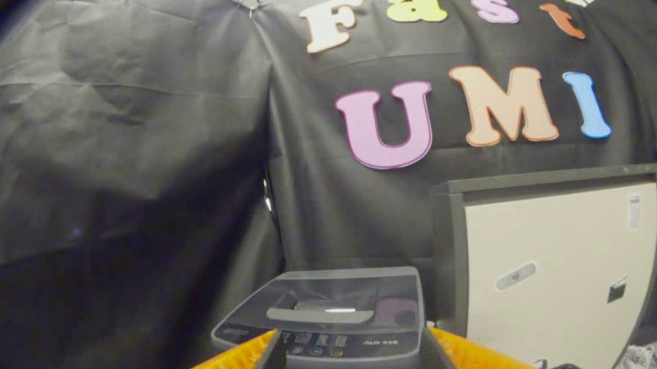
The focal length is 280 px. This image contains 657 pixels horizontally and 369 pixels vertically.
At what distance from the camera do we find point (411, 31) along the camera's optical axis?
2.102 ft

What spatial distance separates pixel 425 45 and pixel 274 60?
0.425 m

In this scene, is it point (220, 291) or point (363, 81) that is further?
point (363, 81)

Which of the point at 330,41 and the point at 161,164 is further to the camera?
the point at 330,41

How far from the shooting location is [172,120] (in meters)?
0.493

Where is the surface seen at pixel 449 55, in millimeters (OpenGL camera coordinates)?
(303, 405, -604)

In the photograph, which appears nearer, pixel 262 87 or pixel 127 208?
pixel 127 208

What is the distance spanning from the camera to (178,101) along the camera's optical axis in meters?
0.517

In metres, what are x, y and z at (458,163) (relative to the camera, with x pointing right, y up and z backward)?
(0.299, 0.065, -0.593)

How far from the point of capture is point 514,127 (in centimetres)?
54.1

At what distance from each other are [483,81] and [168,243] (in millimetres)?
807

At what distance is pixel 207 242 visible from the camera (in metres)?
0.543

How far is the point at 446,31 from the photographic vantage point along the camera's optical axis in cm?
61.6

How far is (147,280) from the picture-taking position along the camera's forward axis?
0.376 meters

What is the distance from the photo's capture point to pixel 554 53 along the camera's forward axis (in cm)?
53.8

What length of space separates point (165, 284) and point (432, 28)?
37.33 inches

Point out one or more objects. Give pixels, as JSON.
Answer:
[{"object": "black cloth wall", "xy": [103, 157]}, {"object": "cabinet door", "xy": [558, 275]}]

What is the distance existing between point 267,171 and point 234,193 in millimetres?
124
